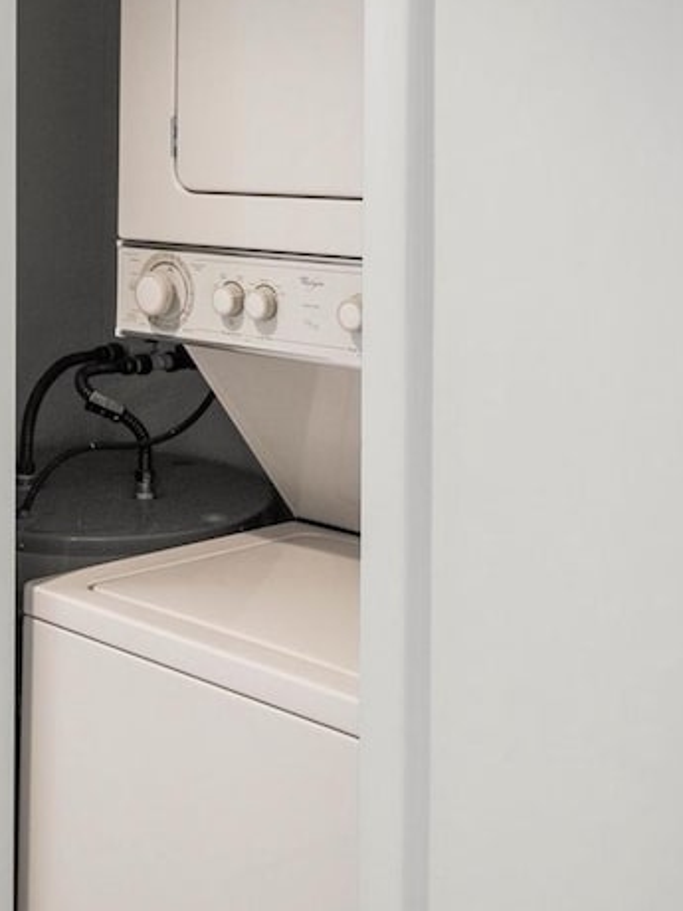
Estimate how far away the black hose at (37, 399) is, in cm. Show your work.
Edge pixels: (121, 346), (17, 477)
Actual size ≈ 26.4 cm
Size in the image = √((121 − 17)² + (477 − 346)²) = 167 px
Focal length ≈ 1700 px
Depth = focal length × actual size / size in the image = 1700 × 26.4 / 167 = 268.7 cm
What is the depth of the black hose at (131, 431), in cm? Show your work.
Edge pixels: (81, 369), (154, 498)
Actual size ≈ 22.8 cm
Size in the image = √((154 − 81)² + (498 − 369)²) = 148 px
Depth = focal length × actual size / size in the image = 1700 × 22.8 / 148 = 261.9 cm
